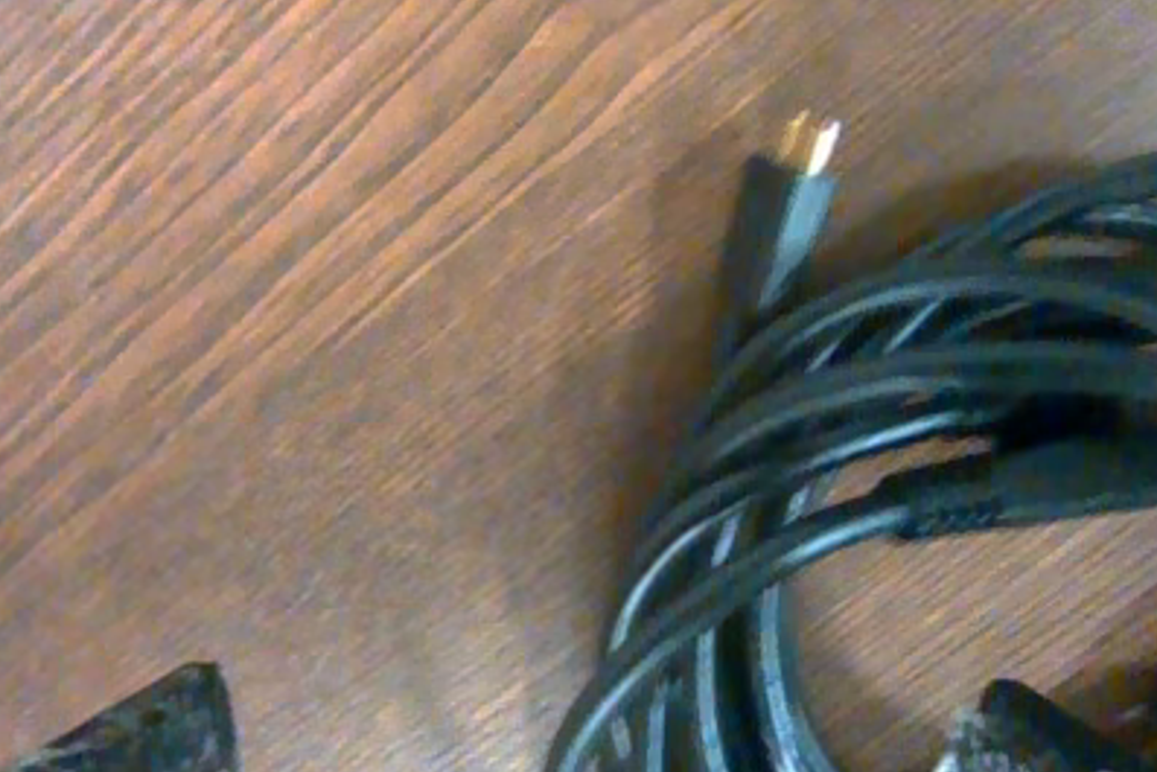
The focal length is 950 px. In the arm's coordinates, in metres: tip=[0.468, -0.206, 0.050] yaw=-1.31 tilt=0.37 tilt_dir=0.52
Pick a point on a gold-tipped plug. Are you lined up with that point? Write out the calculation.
Gold-tipped plug: at (808, 141)
Going straight down, the gripper lands at: (638, 609)
Error right in the image ≈ 0.022 m
Error up in the image ≈ 0.064 m
Image right, in the arm's axes = (cos(yaw), sin(yaw)) = (cos(-1.31), sin(-1.31)) = (0.258, -0.966)
Image up, in the arm's axes = (-sin(yaw), cos(yaw)) = (0.966, 0.258)
Move = error right * image right + error up * image up = 0.022 * (0.258, -0.966) + 0.064 * (0.966, 0.258) = (0.067, -0.005) m
Goal = tip + move = (0.468, -0.206) + (0.067, -0.005) = (0.535, -0.211) m
Distance to move = sqrt(0.067^2 + (-0.005)^2) = 0.067 m
Lined up (within 0.02 m)? 0.067 >= 0.02, so no
